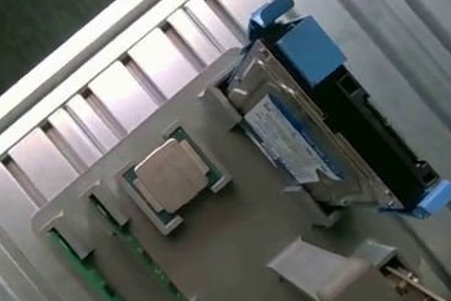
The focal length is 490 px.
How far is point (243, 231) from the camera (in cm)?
36.3
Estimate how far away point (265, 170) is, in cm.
36.4
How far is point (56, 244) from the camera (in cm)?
34.1
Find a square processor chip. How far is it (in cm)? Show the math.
Pixel: (175, 176)
Endpoints: (144, 197), (197, 155)
Apparent span = √((197 - 144)² + (197 - 155)²) = 68 px
Physical span ≈ 4.9 cm
Distance from the camera = focal length · physical span / apparent span = 490 · 4.9 / 68 = 35.3 cm
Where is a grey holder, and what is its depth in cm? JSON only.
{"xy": [254, 238], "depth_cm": 36.3}
